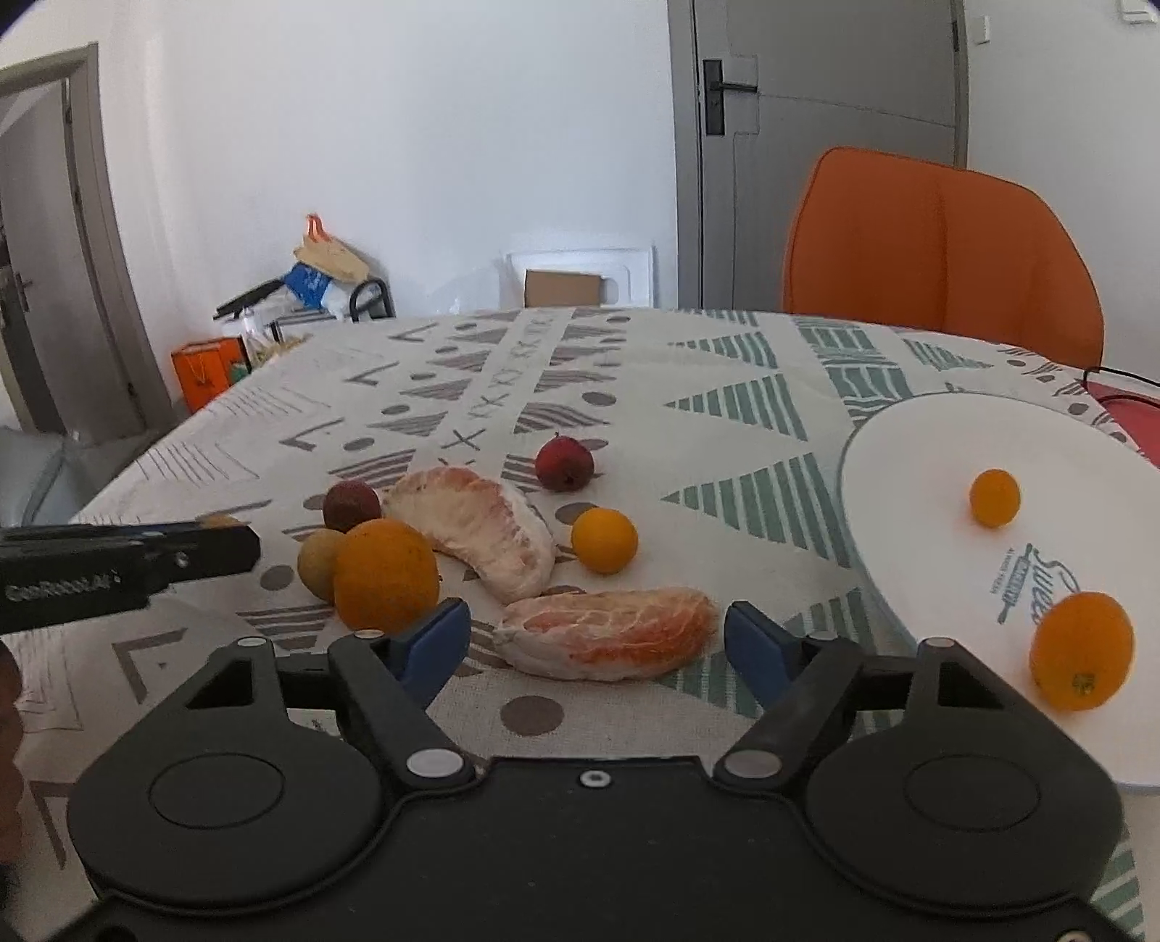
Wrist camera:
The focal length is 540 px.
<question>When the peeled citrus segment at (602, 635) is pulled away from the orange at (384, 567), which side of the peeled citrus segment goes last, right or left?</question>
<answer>left</answer>
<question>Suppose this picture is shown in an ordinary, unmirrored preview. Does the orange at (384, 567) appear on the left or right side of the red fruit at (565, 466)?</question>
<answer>left</answer>
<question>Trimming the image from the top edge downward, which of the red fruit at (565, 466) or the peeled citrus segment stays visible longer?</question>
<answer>the peeled citrus segment</answer>
